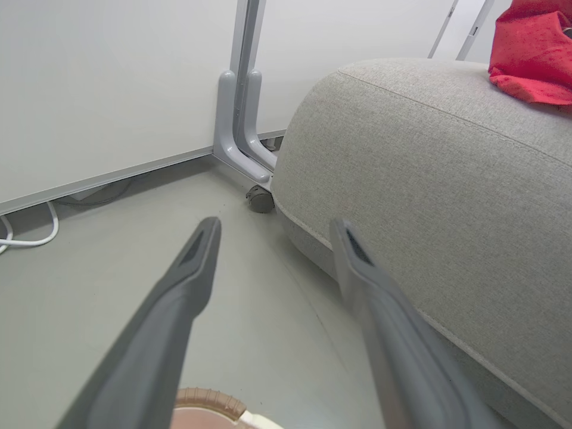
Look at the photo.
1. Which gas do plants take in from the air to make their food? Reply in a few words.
Carbon dioxide
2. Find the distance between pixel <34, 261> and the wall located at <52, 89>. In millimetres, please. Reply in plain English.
I get 254 mm.
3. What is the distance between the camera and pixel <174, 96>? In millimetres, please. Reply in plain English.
The depth is 515 mm.
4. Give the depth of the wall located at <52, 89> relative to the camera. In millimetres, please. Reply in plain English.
Depth: 369 mm.
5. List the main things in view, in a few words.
Gripper fingers, grey upholstered furniture, red fabric, white panels, caster wheel, white cable, floor
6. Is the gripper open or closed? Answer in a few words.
It is open.
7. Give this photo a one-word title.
Indoors
